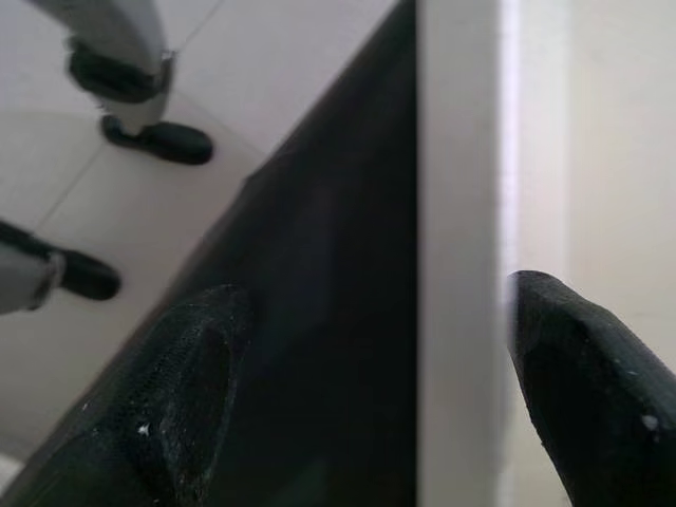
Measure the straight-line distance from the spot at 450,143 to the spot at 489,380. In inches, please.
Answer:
2.0
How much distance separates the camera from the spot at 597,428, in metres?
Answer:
0.065
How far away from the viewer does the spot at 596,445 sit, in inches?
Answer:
2.5
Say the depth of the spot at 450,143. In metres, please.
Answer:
0.093
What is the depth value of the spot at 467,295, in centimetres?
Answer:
9.1
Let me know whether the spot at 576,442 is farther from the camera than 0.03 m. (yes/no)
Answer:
Yes
